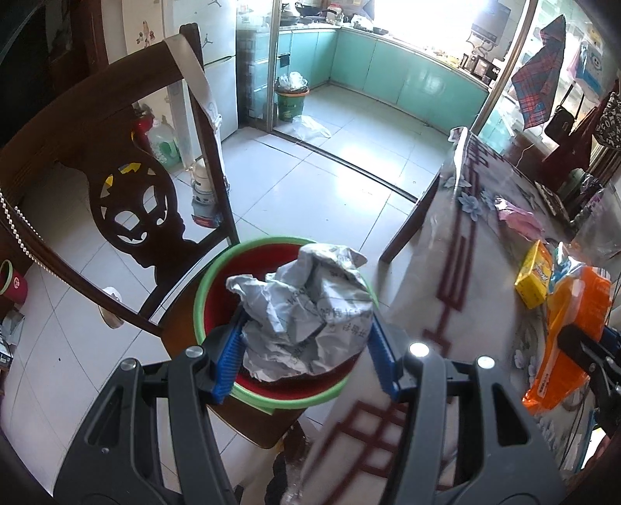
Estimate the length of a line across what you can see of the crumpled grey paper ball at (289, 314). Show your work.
Physical span ≈ 5.5 cm
Edge pixels: (244, 324), (372, 297)
Apparent span = √((372 − 244)² + (324 − 297)²) = 131 px
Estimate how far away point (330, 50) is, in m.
1.934
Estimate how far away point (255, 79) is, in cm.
135.5
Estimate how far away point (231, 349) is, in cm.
8.4
